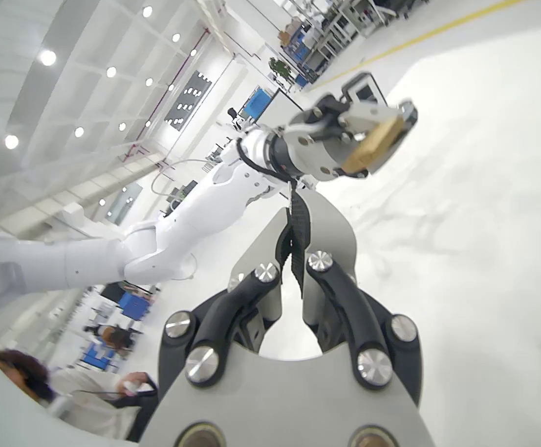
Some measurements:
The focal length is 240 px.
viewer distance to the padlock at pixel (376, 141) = 15 cm
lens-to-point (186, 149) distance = 604 cm
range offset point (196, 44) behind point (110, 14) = 226 cm
